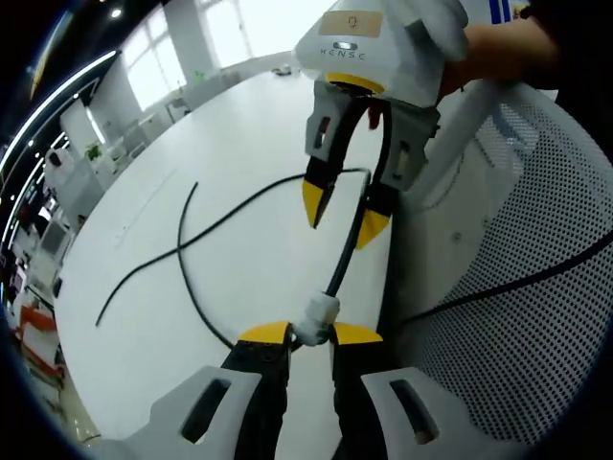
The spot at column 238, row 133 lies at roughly 20.9 inches from the camera.
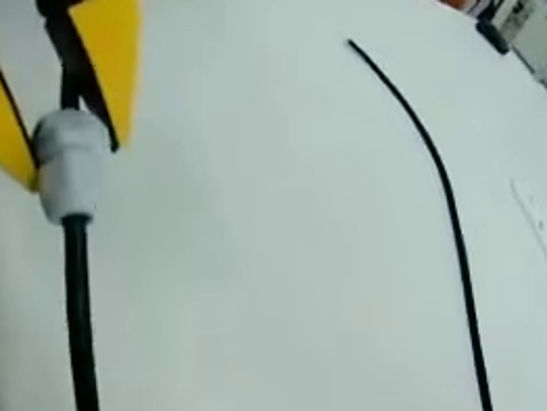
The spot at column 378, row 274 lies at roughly 11.3 inches from the camera.
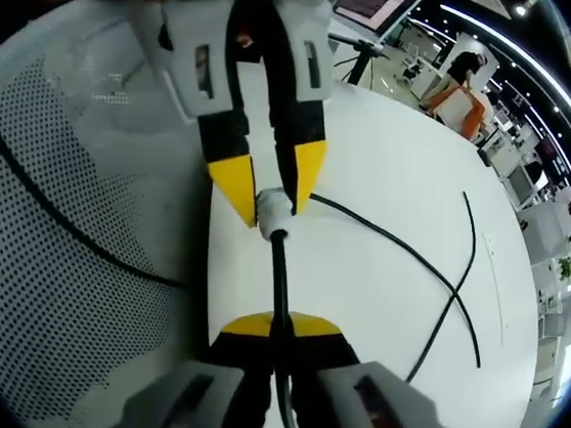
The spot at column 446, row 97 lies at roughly 76.4 inches from the camera.
